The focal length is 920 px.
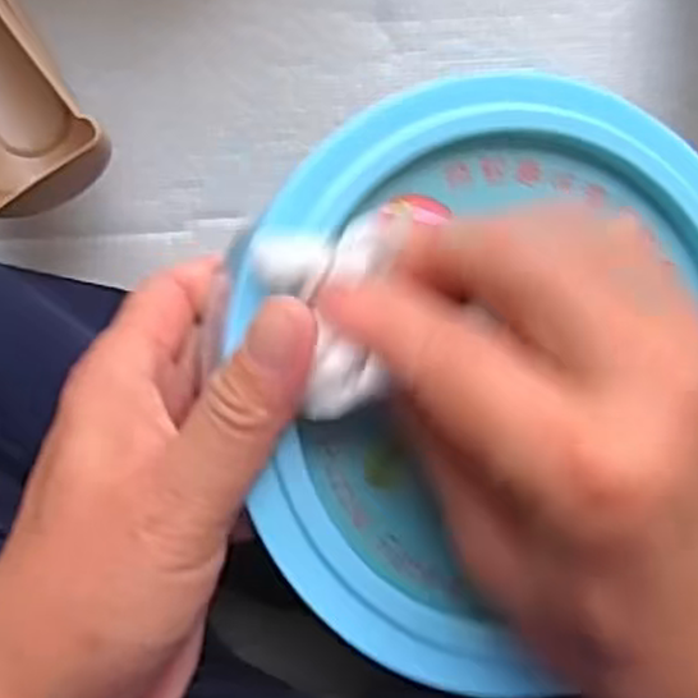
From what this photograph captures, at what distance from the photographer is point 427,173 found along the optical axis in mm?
268

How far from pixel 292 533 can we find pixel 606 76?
0.395 metres

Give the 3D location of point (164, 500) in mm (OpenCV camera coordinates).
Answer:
(-45, 36, 233)

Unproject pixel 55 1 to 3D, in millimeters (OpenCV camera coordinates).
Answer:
(-169, -199, 506)

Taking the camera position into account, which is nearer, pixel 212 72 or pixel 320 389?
pixel 320 389

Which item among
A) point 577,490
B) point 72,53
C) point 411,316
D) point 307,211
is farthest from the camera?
point 72,53

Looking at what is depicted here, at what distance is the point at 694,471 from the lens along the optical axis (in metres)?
0.201

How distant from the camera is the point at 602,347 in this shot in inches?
8.06

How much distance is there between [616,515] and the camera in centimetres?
19.1

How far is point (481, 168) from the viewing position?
0.894 feet

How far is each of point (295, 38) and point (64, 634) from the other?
0.398 metres

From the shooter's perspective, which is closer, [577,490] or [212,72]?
[577,490]

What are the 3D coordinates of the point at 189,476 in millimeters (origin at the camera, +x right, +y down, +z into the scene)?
(-39, 31, 234)

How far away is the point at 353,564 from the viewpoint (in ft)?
0.843

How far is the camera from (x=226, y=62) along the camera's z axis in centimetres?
53.6

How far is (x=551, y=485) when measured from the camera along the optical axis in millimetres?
196

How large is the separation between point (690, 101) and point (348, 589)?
0.406 metres

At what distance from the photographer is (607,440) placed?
7.52 inches

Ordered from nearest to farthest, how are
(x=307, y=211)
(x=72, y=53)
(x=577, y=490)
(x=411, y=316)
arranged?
(x=577, y=490) < (x=411, y=316) < (x=307, y=211) < (x=72, y=53)

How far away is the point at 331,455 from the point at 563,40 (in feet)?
1.229

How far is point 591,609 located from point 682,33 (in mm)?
431

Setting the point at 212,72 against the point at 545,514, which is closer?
the point at 545,514

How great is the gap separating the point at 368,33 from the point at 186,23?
0.110 m
